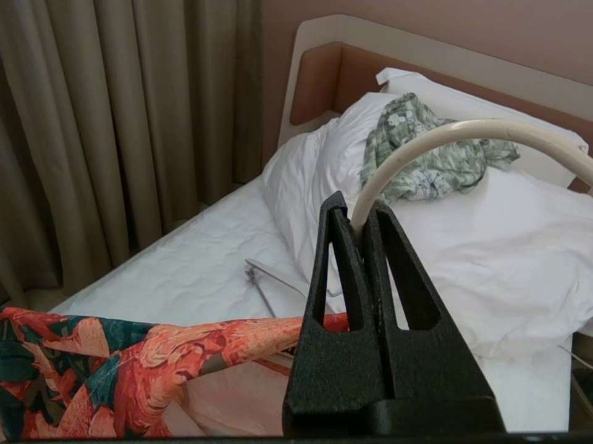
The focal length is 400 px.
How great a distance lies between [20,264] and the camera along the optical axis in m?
1.624

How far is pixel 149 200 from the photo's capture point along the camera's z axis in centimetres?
177.8

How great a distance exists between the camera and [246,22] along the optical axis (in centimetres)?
181.5

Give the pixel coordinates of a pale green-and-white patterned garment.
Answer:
(432, 153)

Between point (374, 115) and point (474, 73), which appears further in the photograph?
point (474, 73)

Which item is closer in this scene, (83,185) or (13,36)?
(13,36)

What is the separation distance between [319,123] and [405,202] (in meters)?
0.785

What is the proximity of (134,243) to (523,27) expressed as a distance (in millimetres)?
1816

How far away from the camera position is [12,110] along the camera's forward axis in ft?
4.654

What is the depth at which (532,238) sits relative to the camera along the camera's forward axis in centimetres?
98.7

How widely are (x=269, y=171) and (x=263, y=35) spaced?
0.826m

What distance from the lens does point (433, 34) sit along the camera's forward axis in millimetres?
1480

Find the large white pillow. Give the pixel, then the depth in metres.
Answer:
(486, 259), 0.965 metres

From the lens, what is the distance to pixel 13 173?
1478 mm

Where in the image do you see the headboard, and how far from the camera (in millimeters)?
(326, 79), 1569 millimeters

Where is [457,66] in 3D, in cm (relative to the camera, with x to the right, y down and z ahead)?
(61.2, -59.2, 146.1)

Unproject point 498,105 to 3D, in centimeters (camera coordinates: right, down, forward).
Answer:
(71.0, -40.8, 133.7)

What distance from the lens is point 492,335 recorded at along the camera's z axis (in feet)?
3.124

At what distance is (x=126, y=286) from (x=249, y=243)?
0.368 metres
